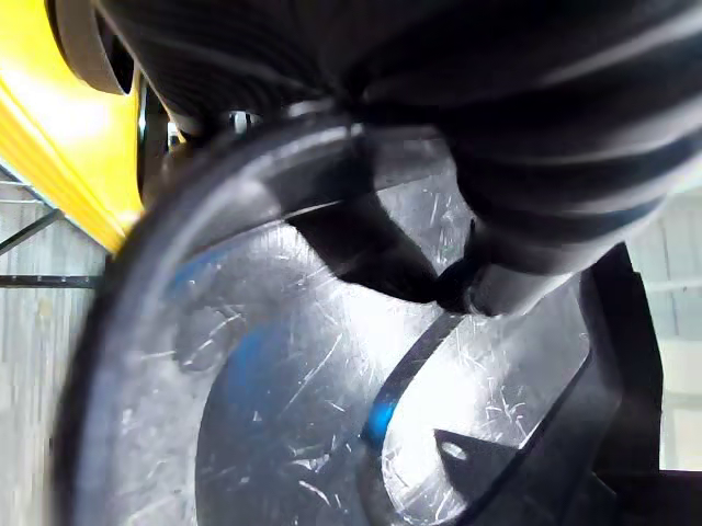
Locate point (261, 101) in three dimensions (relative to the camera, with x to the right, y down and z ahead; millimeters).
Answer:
(-22, -41, 78)

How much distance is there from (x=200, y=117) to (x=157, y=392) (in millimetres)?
104

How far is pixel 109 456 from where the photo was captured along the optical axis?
7.5 cm

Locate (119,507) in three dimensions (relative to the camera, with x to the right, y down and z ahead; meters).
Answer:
(-0.081, 0.079, 0.111)

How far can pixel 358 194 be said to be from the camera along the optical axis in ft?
0.311

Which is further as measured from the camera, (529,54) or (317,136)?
(317,136)

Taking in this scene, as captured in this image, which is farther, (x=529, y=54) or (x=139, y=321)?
(x=139, y=321)

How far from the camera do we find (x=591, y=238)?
0.242 feet

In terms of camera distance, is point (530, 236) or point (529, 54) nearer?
point (529, 54)

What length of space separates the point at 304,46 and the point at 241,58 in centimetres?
1.6

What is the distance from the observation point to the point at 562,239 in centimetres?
7.8

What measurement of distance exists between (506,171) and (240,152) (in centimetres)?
5.6

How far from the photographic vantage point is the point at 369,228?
107 mm

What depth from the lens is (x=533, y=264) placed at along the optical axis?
3.58 inches

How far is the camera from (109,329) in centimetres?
7.1

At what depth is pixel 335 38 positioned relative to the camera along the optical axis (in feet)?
0.197

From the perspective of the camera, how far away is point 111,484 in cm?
8.0

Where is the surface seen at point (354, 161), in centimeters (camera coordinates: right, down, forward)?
(0.0, -2.9, 8.2)

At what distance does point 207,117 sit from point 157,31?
2.1 centimetres

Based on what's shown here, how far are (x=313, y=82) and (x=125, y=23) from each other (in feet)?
0.123

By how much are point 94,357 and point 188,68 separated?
0.217ft
